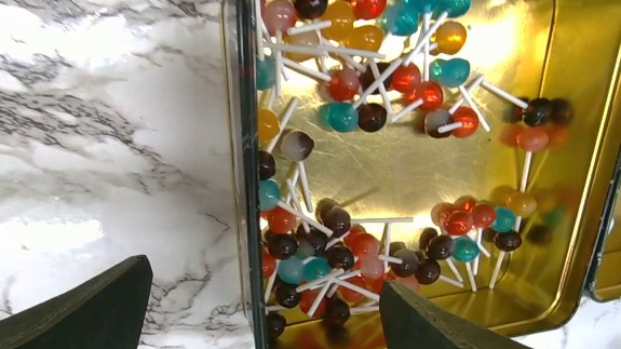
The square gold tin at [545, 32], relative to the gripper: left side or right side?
The square gold tin at [545, 32]? right.
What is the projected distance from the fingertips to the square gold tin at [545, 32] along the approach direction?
136 millimetres in the pointing direction.
